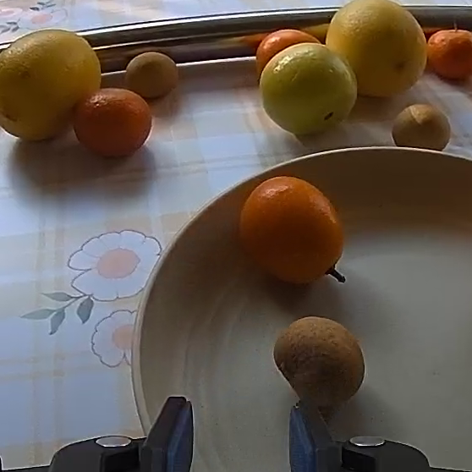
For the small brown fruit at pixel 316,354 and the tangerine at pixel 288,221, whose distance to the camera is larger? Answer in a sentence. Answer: Of the small brown fruit at pixel 316,354 and the tangerine at pixel 288,221, the camera is farther from the tangerine.
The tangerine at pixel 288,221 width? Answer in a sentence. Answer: The real-world width of the tangerine at pixel 288,221 is close to 4.0 centimeters.
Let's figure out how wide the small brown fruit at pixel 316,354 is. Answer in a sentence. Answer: The real-world width of the small brown fruit at pixel 316,354 is close to 2.4 centimeters.
